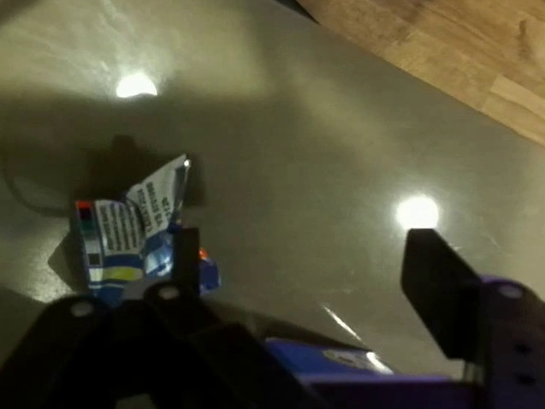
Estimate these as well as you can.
Q1. Pixel [440, 1] is how far from the camera?
A1. 126.3 cm

Q2. Checking: how far is pixel [251, 101] from my camera right now?
A2. 23.2 cm

Q3. Any idea how far pixel [540, 119] is from pixel [301, 356]?
A3. 133.2 cm

Q4. Which of pixel [524, 64] and pixel [301, 356] is at the greater distance from the camera?
A4. Pixel [524, 64]

Q5. Give me the range from the camera to pixel [540, 119].
A5. 137.9 cm

